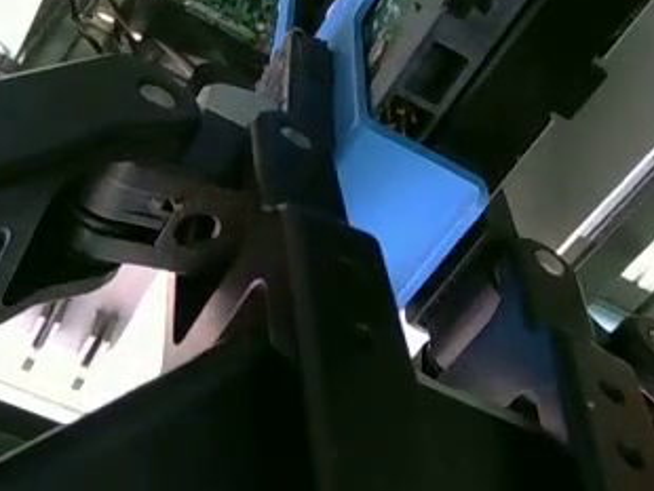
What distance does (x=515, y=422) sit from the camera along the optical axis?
93 mm

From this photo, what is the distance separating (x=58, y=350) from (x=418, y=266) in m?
0.534

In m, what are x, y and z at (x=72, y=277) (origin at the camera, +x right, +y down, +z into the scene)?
(-0.031, 0.004, 0.102)

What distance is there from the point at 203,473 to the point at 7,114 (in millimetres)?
46

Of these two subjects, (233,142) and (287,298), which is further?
(233,142)

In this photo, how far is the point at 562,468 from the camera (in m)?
0.089

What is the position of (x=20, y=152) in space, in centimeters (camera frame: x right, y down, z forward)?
(-3.2, -1.0, 8.7)

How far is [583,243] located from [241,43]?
7.30 inches

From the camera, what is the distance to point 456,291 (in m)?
0.132

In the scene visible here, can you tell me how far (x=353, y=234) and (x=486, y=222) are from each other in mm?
43

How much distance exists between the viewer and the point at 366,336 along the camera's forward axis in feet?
0.275

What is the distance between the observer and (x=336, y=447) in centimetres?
7.0

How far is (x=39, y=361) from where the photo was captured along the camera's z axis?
2.056 ft

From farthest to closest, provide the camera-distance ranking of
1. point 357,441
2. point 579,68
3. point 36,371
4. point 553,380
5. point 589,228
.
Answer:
point 36,371 → point 589,228 → point 579,68 → point 553,380 → point 357,441

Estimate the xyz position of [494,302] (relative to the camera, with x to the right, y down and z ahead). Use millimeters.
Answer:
(25, 8, 125)

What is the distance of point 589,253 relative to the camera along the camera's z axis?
352mm

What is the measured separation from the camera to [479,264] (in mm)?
131

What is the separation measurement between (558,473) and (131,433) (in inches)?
1.77

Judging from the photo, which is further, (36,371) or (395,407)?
(36,371)

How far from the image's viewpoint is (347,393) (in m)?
0.076

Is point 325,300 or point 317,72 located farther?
point 317,72

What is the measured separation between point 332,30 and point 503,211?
5.2 centimetres

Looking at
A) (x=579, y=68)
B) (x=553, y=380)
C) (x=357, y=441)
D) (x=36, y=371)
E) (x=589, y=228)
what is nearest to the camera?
(x=357, y=441)
